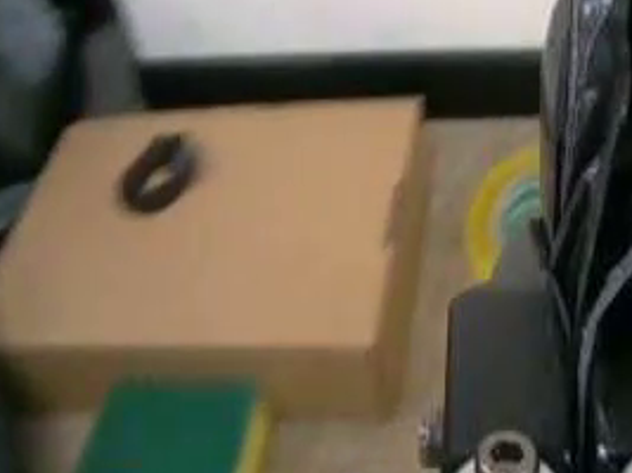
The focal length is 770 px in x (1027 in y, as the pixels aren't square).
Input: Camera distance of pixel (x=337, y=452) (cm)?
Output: Around 49.7 cm
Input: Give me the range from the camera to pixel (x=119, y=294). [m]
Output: Around 0.555 m
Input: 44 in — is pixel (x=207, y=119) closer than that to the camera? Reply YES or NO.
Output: YES
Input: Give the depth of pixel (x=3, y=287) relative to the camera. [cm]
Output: Around 59.0 cm
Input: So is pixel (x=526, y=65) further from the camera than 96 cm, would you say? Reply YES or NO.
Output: NO
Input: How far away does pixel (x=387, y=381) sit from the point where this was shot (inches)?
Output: Around 19.4 in
